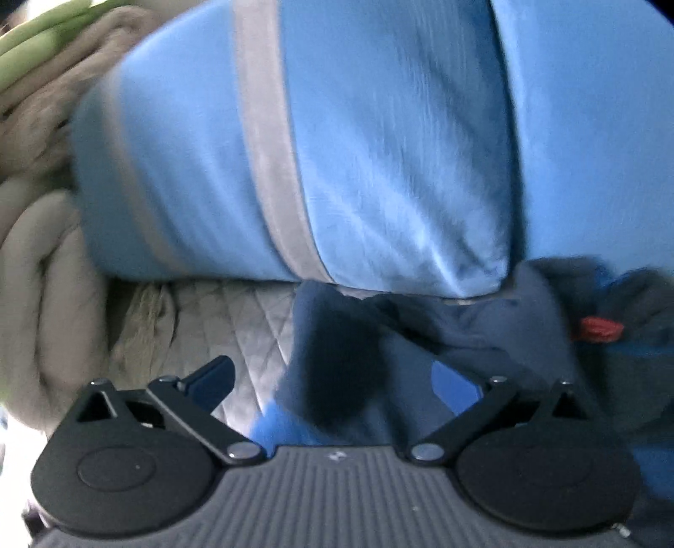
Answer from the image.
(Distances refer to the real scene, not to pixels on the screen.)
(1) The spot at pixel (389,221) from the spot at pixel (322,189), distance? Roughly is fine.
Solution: 6 cm
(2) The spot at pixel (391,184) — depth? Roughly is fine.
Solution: 21 cm
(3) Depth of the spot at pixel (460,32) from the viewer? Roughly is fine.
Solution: 14 cm
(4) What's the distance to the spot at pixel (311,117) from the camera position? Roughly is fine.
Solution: 20 cm
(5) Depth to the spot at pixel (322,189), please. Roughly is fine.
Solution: 23 cm
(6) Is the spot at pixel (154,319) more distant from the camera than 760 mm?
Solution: No
